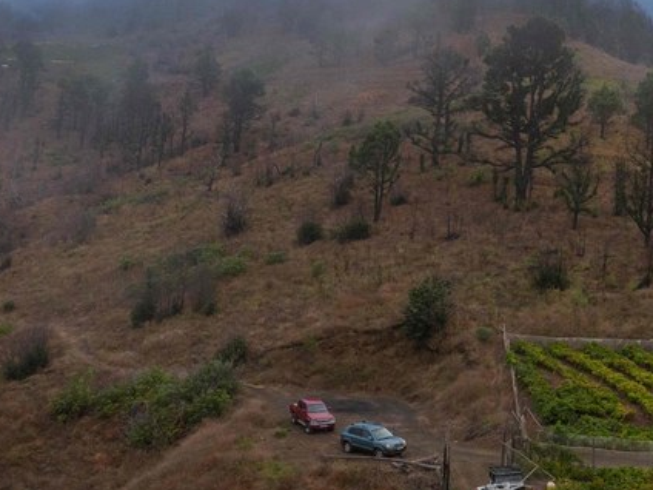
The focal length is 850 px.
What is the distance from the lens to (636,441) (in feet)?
90.5

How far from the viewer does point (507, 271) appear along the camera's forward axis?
156 feet

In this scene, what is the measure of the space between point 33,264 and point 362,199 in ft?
80.1

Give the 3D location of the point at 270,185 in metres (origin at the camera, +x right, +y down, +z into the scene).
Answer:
(-4.18, -4.81, 70.19)

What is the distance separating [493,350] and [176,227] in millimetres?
33918

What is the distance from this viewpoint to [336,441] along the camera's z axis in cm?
3353

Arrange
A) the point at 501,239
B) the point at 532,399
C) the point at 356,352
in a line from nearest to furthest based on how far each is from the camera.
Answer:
the point at 532,399 → the point at 356,352 → the point at 501,239

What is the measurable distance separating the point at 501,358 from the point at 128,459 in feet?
52.1

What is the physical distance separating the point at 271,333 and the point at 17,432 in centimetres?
1217

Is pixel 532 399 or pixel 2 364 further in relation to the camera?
pixel 2 364

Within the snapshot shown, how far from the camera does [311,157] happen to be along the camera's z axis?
75307mm

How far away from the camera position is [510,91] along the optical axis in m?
58.1

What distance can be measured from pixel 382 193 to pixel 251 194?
1376 centimetres

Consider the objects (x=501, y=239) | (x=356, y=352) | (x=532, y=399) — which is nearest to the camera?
(x=532, y=399)

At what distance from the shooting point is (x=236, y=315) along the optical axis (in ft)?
160

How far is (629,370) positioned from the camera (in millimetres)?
35380

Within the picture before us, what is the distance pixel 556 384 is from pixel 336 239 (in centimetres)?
2373

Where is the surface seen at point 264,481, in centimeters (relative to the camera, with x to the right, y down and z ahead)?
(-187, 779, 2956)

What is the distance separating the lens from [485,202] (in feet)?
190

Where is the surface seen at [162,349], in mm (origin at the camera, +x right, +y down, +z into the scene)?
(-7986, 5227, 46273)

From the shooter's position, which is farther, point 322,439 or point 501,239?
point 501,239

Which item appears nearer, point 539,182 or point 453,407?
point 453,407

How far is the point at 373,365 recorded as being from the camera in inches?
1661
